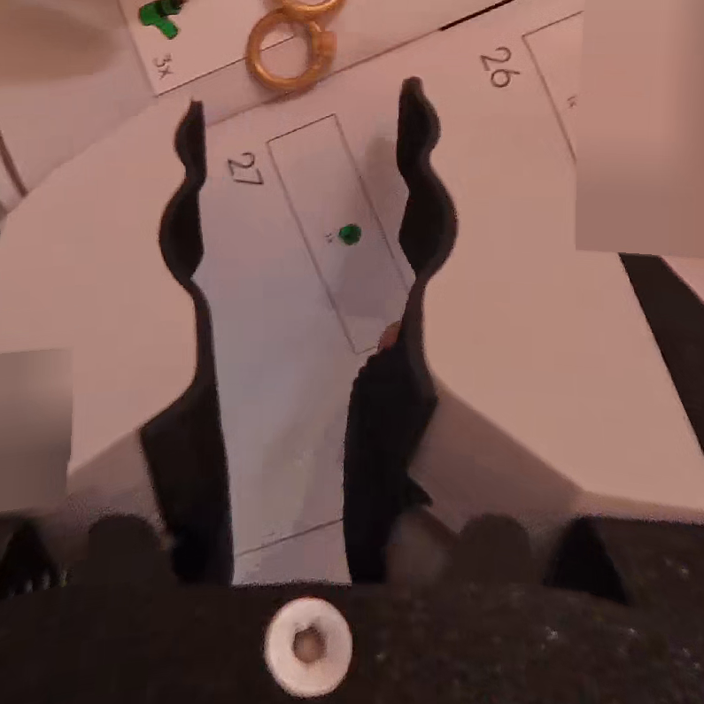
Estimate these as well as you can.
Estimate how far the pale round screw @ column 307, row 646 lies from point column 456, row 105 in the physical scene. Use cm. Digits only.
12.8
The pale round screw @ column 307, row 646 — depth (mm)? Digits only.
60
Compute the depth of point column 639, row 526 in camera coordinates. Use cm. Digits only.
6.9
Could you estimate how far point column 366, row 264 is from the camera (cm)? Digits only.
16.9
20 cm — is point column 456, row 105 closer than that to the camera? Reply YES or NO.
YES
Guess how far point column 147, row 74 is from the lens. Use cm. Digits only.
16.0
